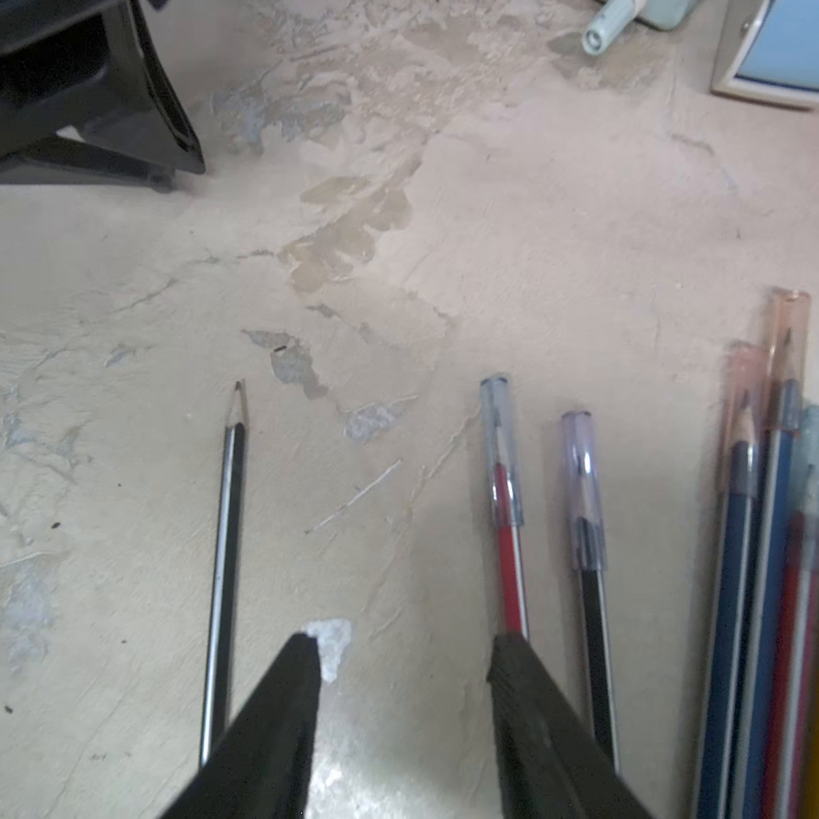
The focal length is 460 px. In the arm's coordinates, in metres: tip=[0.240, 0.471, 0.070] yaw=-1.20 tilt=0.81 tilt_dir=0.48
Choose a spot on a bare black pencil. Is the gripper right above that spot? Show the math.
Bare black pencil: pixel (226, 567)
Spot straight below the gripper: (427, 638)
Gap right in the picture ≈ -0.070 m
Gap up in the picture ≈ 0.020 m
Picture right, in the arm's axes = (cos(yaw), sin(yaw)) = (cos(-1.20), sin(-1.20)) = (0.362, -0.932)
Picture up, in the arm's axes = (-sin(yaw), cos(yaw)) = (0.932, 0.362)
Move = gap right * picture right + gap up * picture up = -0.070 * (0.362, -0.932) + 0.020 * (0.932, 0.362) = (-0.007, 0.072) m
Goal = tip + move = (0.240, 0.471) + (-0.007, 0.072) = (0.233, 0.543) m
Length of the move = sqrt((-0.007)^2 + 0.072^2) = 0.072 m
Lined up (within 0.02 m)? 0.072 >= 0.02, so no
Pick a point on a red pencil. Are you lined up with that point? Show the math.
Red pencil: pixel (509, 567)
Spot straight below the gripper: (427, 638)
Gap right in the picture ≈ 0.026 m
Gap up in the picture ≈ 0.020 m
Picture right, in the arm's axes = (cos(yaw), sin(yaw)) = (cos(-1.20), sin(-1.20)) = (0.362, -0.932)
Picture up, in the arm's axes = (-sin(yaw), cos(yaw)) = (0.932, 0.362)
Move = gap right * picture right + gap up * picture up = 0.026 * (0.362, -0.932) + 0.020 * (0.932, 0.362) = (0.028, -0.017) m
Goal = tip + move = (0.240, 0.471) + (0.028, -0.017) = (0.268, 0.454) m
Length of the move = sqrt(0.028^2 + (-0.017)^2) = 0.033 m
Lined up (within 0.02 m)? 0.033 >= 0.02, so no
